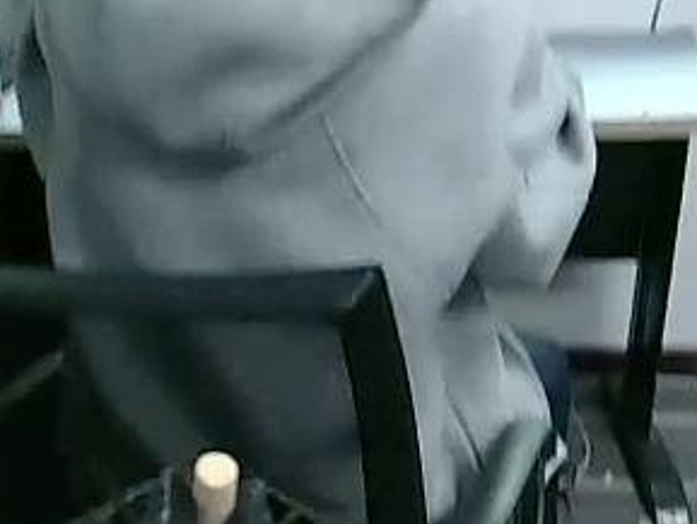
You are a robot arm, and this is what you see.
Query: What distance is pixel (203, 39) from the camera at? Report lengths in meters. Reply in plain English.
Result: Pixel (203, 39) is at a depth of 0.792 metres.
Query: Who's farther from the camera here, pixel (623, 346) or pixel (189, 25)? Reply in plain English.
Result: Between pixel (623, 346) and pixel (189, 25), the more distant from the lens is pixel (623, 346).
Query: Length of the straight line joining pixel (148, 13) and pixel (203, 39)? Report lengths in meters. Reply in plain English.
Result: Straight-line distance, pixel (148, 13) to pixel (203, 39): 0.047 metres.
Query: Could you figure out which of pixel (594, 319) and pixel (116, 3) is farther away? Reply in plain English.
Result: Checking pixel (594, 319) against pixel (116, 3), the farther from the camera turns out to be pixel (594, 319).
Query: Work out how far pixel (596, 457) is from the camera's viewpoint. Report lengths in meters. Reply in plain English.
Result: Pixel (596, 457) has a depth from the camera of 2.089 metres.
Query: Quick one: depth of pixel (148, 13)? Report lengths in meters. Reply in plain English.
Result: The camera sees pixel (148, 13) at a depth of 0.799 metres.
